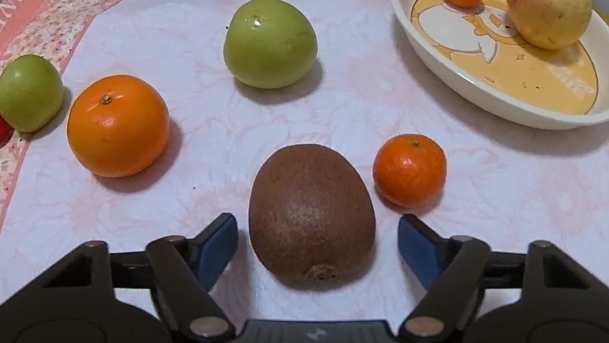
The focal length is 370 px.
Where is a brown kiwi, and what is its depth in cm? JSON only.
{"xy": [311, 218], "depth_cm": 13.1}
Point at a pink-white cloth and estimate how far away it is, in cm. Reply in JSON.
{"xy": [600, 191], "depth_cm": 18.0}
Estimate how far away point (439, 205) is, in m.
0.18
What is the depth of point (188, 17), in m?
0.28
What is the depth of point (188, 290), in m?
0.07
